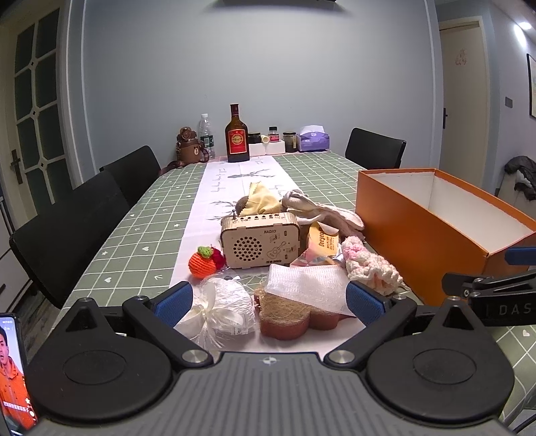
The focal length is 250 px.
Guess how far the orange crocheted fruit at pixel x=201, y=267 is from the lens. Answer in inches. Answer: approx. 13.7 in
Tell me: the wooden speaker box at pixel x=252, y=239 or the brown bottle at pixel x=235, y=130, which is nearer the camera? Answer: the wooden speaker box
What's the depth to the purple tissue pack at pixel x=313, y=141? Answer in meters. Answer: approx. 1.153 m
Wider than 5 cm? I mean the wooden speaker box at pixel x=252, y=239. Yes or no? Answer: yes
